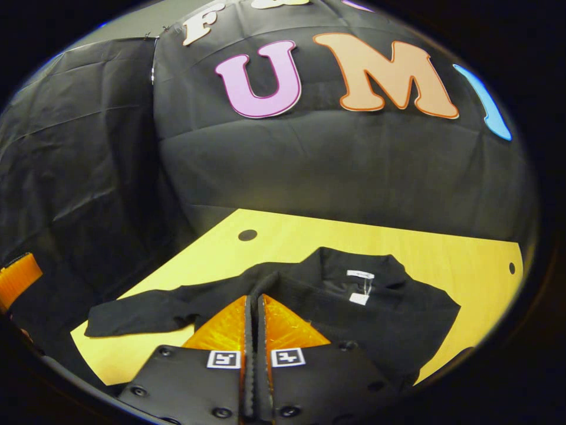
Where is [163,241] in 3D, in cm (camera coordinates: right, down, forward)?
(-60.7, 15.6, 85.2)

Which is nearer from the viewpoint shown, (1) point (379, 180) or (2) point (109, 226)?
(1) point (379, 180)

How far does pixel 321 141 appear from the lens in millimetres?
503

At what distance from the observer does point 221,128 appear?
0.60 m

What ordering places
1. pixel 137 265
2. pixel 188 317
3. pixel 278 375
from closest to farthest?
pixel 278 375
pixel 188 317
pixel 137 265

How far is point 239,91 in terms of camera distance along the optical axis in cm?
51.1

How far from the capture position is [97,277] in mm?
491

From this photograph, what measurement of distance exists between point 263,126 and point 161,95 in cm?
59.1

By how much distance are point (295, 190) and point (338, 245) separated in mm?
250

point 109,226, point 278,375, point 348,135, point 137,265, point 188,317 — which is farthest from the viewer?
point 137,265

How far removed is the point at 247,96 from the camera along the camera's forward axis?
1.679 feet

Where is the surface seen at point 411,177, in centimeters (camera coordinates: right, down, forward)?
(34.9, -11.4, 43.1)

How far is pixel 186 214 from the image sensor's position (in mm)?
910

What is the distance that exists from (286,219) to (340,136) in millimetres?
319

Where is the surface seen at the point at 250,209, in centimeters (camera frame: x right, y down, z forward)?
(-12.0, -1.3, 71.8)

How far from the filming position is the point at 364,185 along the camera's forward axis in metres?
0.51

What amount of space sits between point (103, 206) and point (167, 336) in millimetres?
702

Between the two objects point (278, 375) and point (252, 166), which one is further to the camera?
point (252, 166)

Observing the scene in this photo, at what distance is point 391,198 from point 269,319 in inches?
20.06

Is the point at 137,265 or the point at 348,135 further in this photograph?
the point at 137,265

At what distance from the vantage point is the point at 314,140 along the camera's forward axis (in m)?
0.51

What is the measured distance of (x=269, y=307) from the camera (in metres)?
0.12

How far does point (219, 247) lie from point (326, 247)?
0.913 ft
